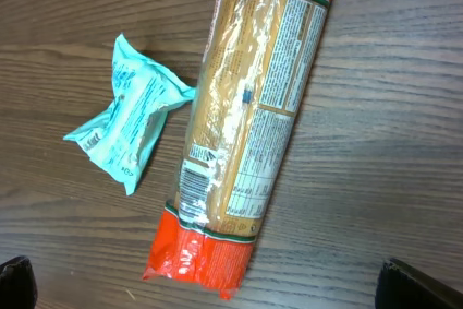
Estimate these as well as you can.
If the gripper moves 6 centimetres in the direction it points, is it still short of the white barcode label near [196, 178], or not? Yes or no? Answer: Yes.
tool tip to the green packet, distance please
[centimeters] Answer: Around 23.3 centimetres.
Can you confirm the jaws are lined up with the white barcode label near [196, 178] to within 2.5 centimetres? Yes or no? Answer: No.
